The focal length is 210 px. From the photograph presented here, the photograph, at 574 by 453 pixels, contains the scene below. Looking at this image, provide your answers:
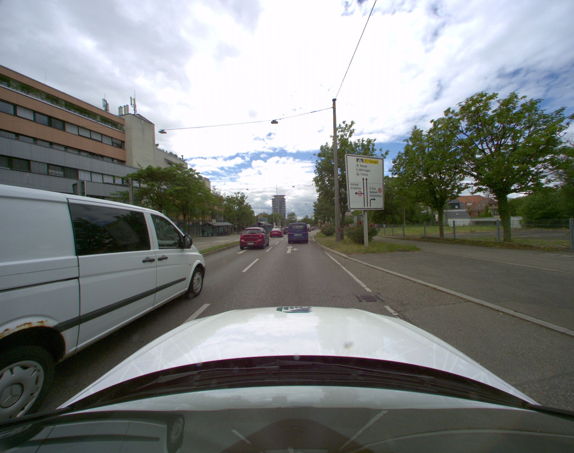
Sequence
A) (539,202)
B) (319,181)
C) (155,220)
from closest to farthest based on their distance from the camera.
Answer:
(155,220) → (319,181) → (539,202)

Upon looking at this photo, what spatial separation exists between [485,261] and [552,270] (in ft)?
4.89

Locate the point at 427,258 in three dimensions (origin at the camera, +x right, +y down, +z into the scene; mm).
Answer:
(5113, 1241, 8036)

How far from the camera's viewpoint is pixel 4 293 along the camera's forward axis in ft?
5.11

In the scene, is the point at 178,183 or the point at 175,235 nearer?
the point at 175,235

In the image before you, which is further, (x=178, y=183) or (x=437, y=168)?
(x=178, y=183)

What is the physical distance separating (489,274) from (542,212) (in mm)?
40087

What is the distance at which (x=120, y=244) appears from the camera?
2866 mm

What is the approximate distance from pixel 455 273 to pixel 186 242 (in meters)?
6.69

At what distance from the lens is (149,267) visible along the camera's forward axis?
3.13 metres

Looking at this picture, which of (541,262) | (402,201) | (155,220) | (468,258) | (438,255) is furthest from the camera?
(402,201)

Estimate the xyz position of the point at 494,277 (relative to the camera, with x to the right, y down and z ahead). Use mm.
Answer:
(4915, 1242, 5187)

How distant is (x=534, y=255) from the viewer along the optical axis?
735 cm

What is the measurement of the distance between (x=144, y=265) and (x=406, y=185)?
17.0 m

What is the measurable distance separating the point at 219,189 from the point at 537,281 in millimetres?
63518

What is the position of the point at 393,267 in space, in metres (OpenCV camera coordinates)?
(3.35, 1.37, 7.05)

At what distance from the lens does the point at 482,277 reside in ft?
17.3

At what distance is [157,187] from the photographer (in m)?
33.6

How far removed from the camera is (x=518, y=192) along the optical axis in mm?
10515

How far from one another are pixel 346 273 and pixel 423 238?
1092 centimetres

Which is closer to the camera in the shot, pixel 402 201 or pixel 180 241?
pixel 180 241

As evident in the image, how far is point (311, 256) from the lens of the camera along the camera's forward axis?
34.9ft

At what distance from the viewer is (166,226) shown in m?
3.95
